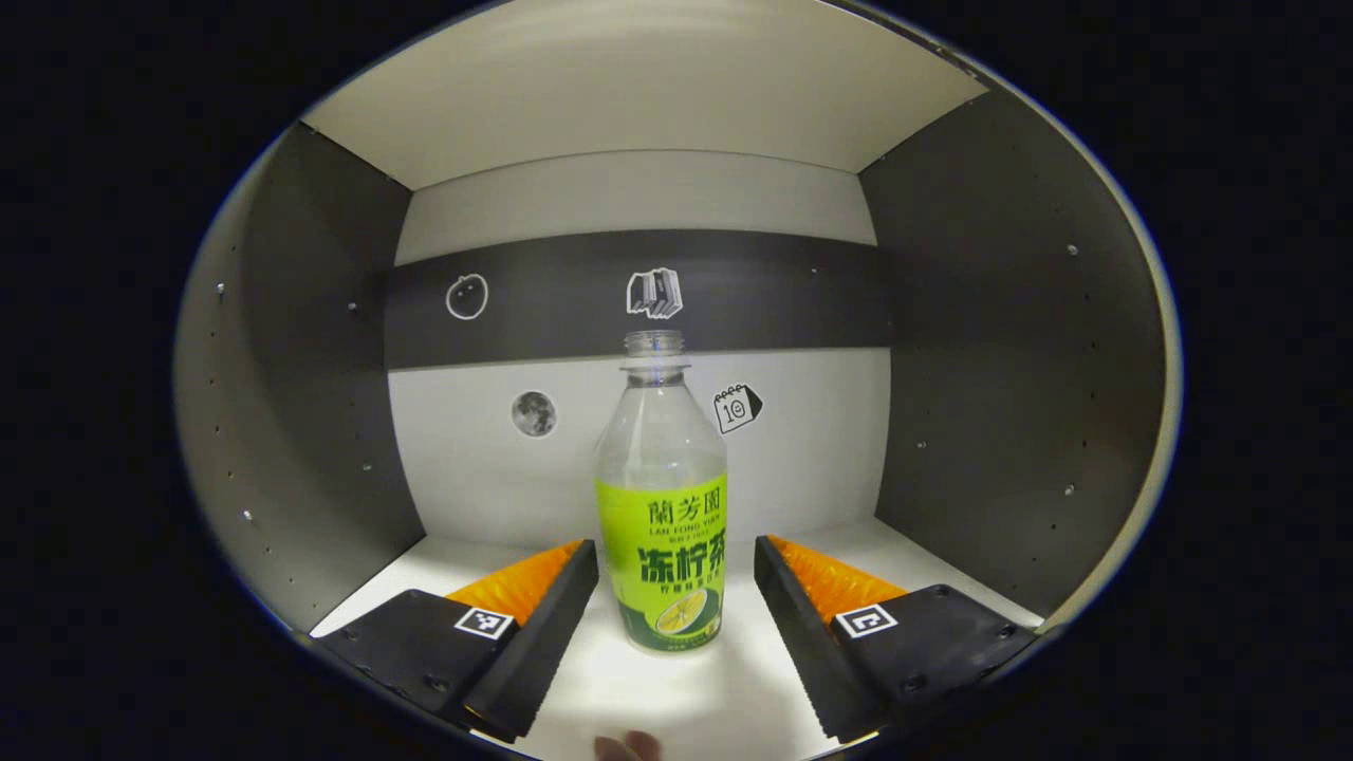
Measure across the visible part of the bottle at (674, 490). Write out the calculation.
Real span ~ 5.6 cm
Opposite edges: (596, 490), (726, 490)
Apparent span = 726 - 596 = 130 px
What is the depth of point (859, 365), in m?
0.285
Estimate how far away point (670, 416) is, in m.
0.138
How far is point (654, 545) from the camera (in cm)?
13.0
